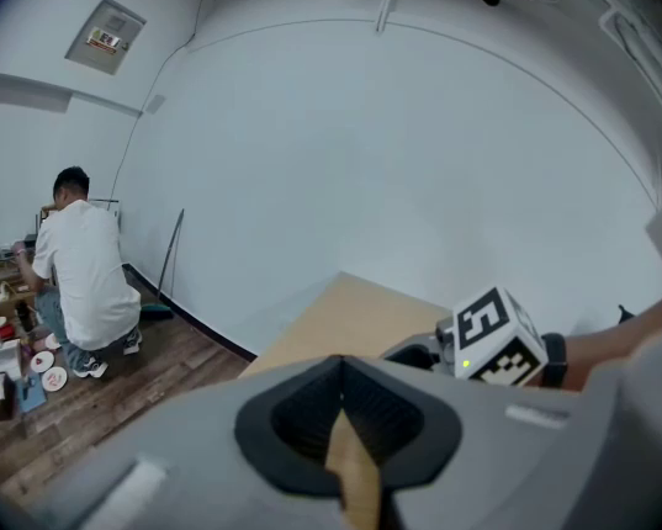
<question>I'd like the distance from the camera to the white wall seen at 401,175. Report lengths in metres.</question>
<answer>0.660 m</answer>
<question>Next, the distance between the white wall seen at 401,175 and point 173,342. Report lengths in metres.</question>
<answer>1.670 m</answer>
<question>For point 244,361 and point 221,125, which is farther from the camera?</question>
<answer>point 244,361</answer>
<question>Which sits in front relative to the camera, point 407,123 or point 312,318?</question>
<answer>point 312,318</answer>
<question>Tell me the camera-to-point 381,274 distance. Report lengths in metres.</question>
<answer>0.733 m</answer>
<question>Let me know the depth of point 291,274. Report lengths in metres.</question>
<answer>0.831 m</answer>
